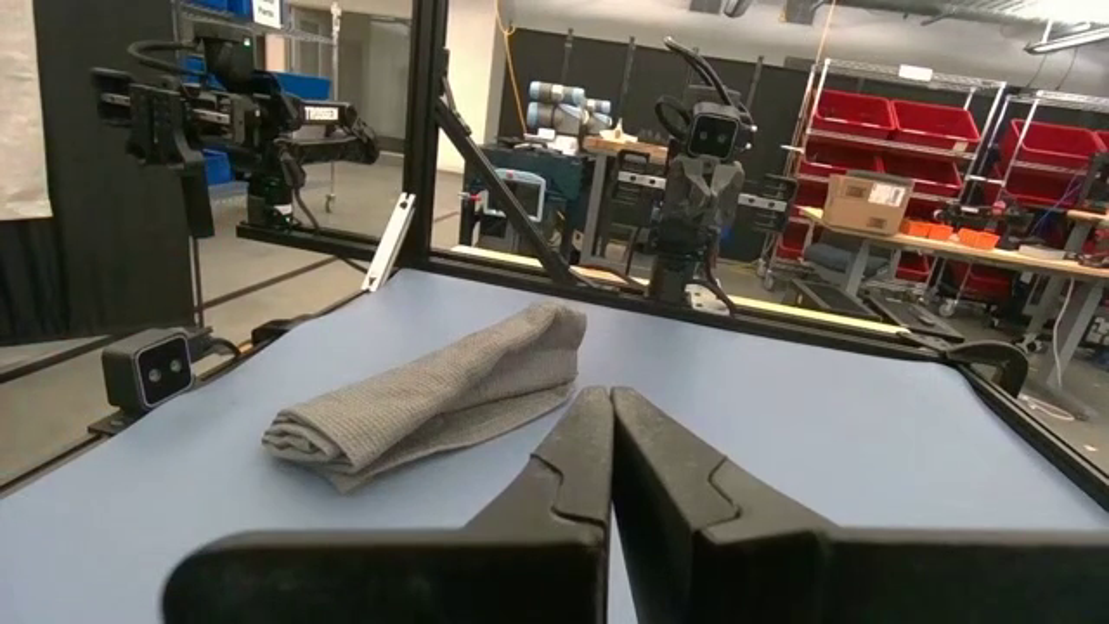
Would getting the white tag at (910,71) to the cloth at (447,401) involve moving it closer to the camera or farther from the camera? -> Closer
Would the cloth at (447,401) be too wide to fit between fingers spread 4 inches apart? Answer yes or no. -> No
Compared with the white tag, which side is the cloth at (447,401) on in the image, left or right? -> Left
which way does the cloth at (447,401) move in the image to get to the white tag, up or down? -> Up
